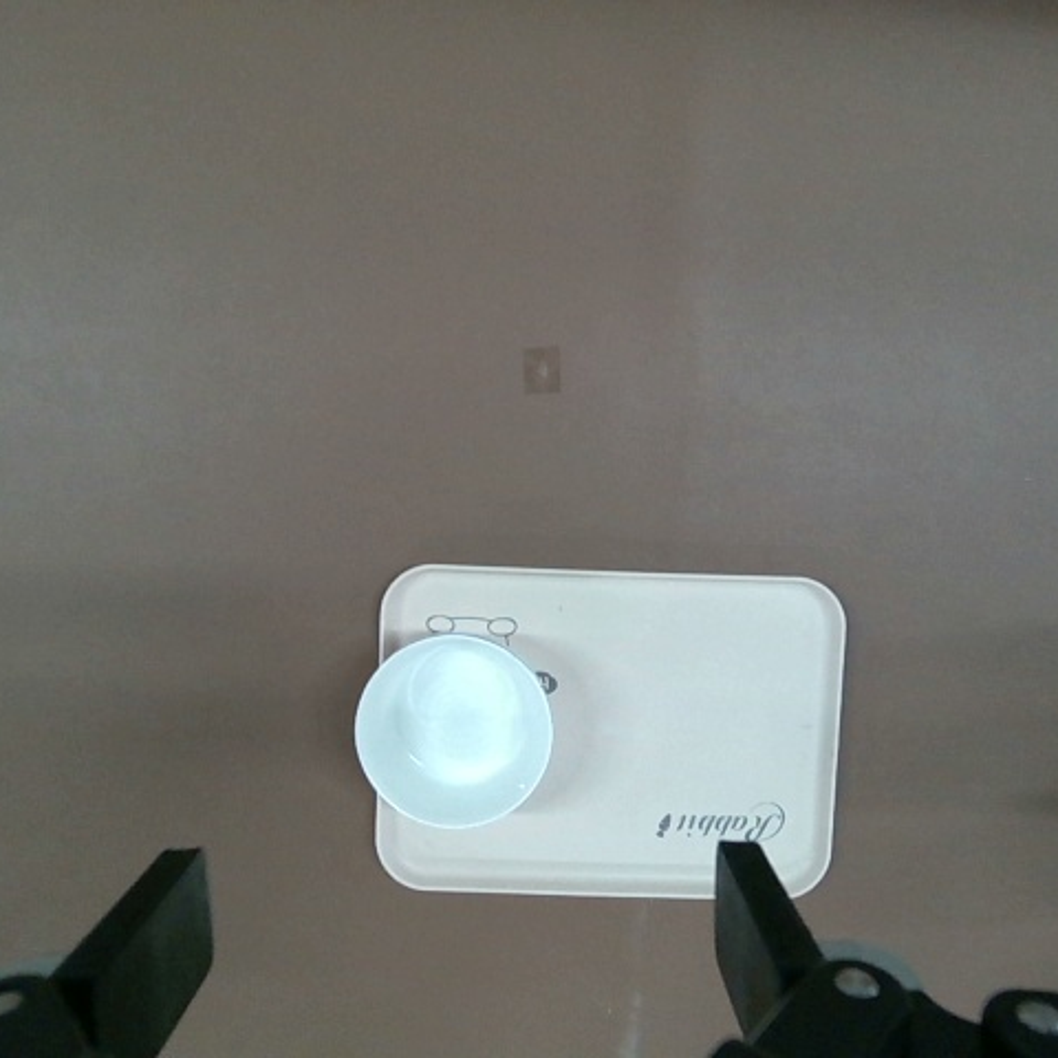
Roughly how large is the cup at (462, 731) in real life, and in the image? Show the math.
Real span ≈ 11.9 cm
Opposite edges: (355, 731), (552, 731)
Span in pixels = 552 - 355 = 197 px
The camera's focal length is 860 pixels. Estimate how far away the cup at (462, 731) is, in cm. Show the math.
Depth = focal length × real span / span in pixels = 860 × 11.9 / 197 = 51.9 cm
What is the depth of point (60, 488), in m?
0.560
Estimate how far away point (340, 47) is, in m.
0.540
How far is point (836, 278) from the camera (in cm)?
55.2
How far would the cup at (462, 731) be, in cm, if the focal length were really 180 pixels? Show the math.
Depth = focal length × real span / span in pixels = 180 × 11.9 / 197 = 10.9 cm
